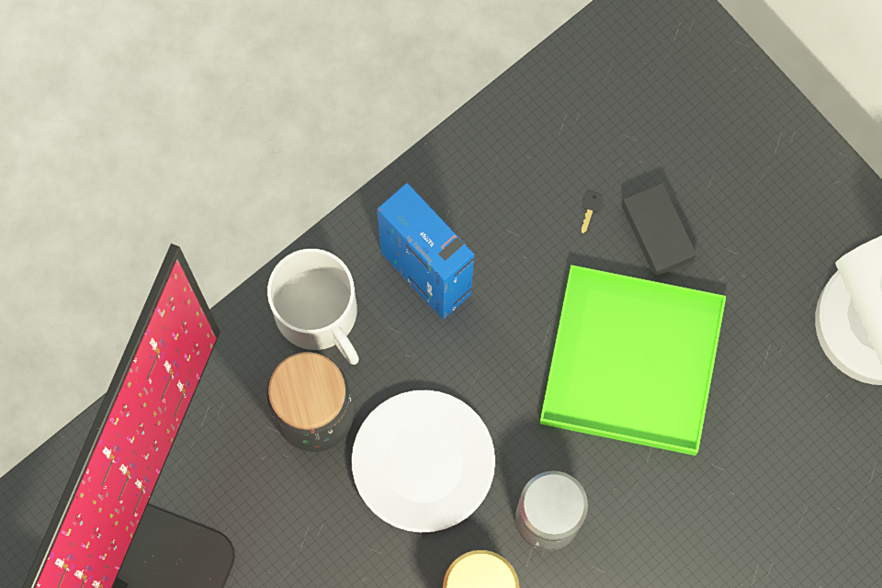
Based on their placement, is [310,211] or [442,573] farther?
[310,211]

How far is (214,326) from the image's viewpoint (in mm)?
2057

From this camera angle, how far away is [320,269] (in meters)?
2.25

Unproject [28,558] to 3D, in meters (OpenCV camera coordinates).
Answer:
(-0.420, 0.269, 2.195)

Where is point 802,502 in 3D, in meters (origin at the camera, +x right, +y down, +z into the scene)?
(0.371, 0.213, 2.210)

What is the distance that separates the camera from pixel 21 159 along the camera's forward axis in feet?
10.59

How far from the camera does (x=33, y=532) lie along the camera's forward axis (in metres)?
2.20

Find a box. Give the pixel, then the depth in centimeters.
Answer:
(425, 251), 208.0 centimeters

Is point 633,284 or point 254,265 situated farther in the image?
point 254,265

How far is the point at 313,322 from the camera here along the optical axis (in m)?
2.25

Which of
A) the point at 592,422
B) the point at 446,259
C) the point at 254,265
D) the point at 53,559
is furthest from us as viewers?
the point at 254,265

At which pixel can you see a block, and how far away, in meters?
(659, 230), 2.246 meters

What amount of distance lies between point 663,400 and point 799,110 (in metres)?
0.35

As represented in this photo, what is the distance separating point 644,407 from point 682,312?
108 millimetres

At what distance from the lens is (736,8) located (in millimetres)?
2488

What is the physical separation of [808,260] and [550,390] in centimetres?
30.6

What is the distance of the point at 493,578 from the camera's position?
2.08 metres

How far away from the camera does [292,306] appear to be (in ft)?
7.38

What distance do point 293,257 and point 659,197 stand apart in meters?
0.39
